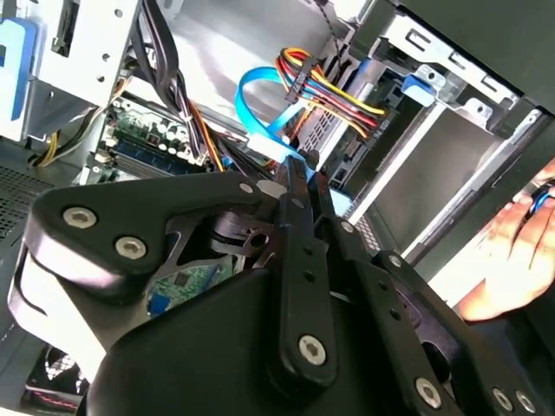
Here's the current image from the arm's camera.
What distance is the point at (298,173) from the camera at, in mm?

146 mm

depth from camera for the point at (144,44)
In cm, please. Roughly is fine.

20 cm

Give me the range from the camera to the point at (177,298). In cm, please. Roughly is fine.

44 cm

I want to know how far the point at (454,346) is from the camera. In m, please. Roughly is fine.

0.09 m

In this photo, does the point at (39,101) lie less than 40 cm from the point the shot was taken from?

yes

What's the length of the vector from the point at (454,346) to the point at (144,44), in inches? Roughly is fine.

9 in

